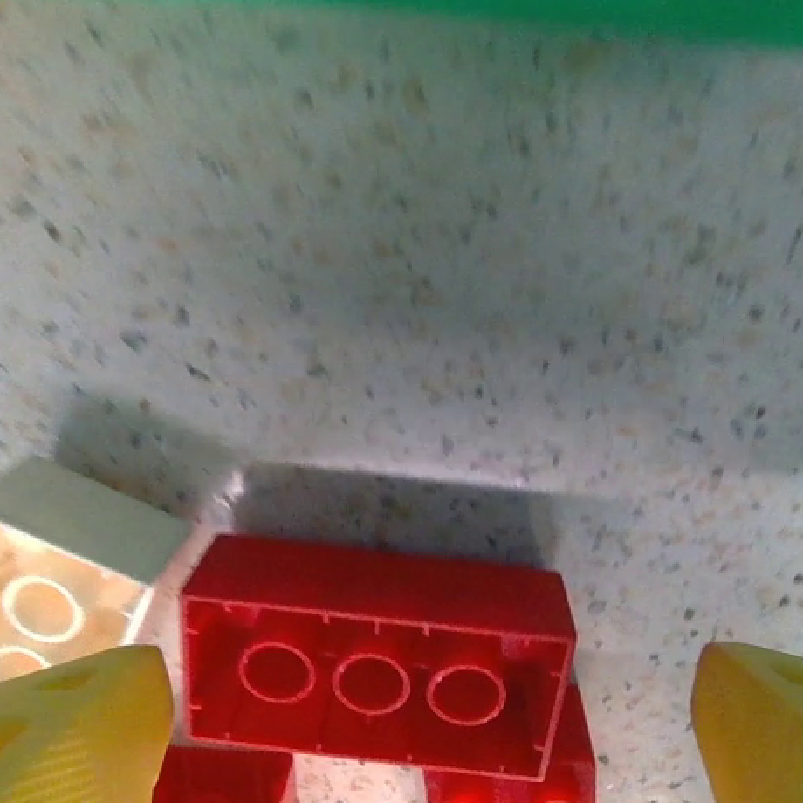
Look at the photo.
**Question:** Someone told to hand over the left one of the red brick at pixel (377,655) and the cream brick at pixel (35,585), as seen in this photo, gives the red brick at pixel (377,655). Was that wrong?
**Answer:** Yes

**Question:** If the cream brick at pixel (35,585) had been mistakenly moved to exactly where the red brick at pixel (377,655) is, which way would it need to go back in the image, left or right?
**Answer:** Left

